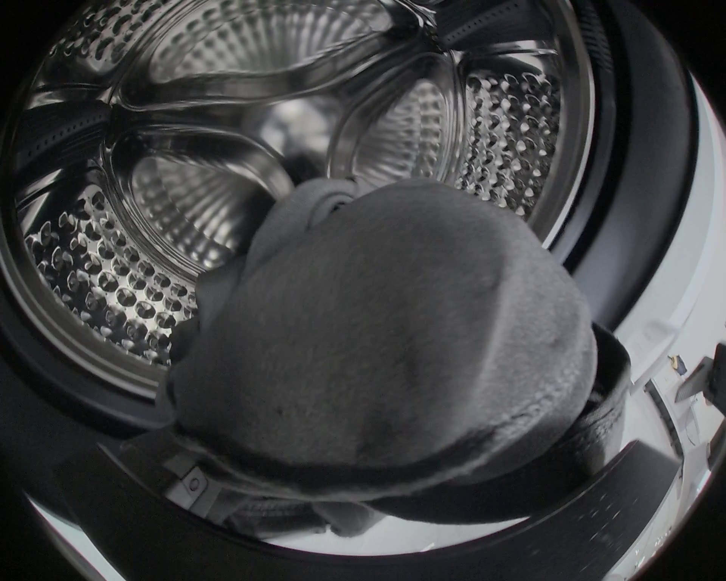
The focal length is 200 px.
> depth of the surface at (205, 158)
The distance between the lens and the surface at (205, 158) is 15 centimetres.
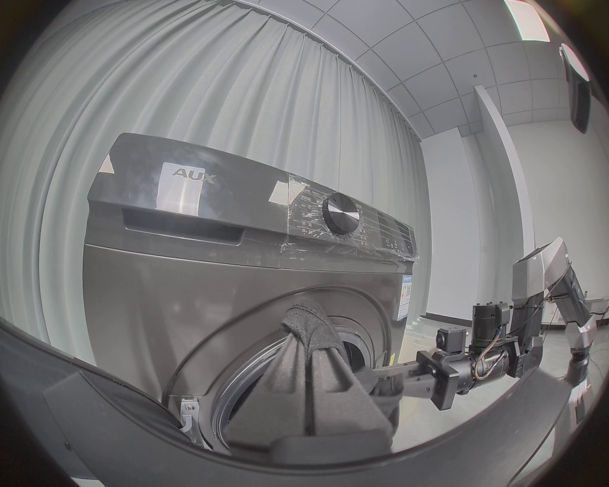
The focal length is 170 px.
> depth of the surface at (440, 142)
The distance between the lens and the surface at (440, 142) is 196 centimetres.
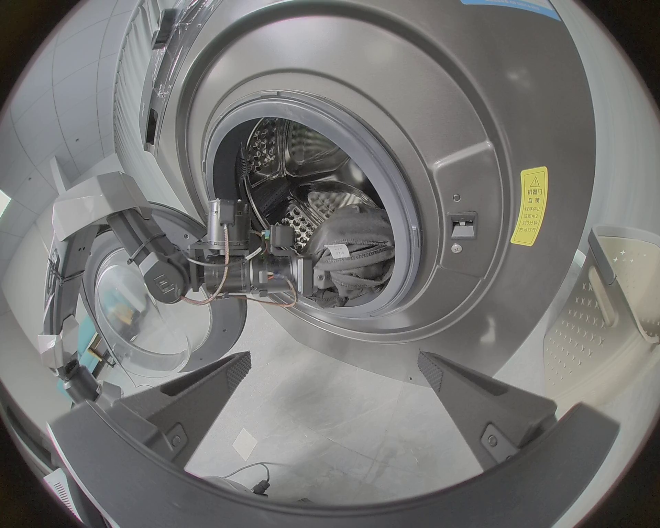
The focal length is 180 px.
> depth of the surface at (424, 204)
The distance between the lens and the surface at (424, 204) is 12 centimetres.
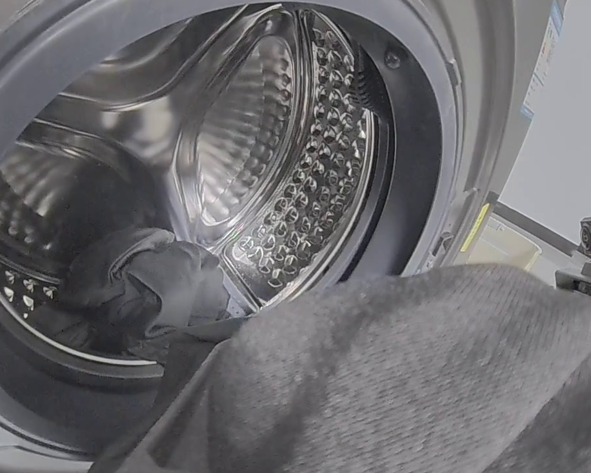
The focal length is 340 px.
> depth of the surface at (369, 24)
The distance between the lens and the surface at (369, 24) is 12 centimetres.
